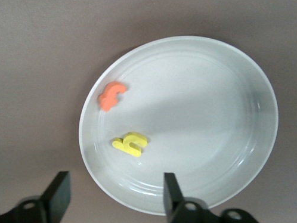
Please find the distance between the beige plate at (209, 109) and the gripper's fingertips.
approx 12.9 centimetres
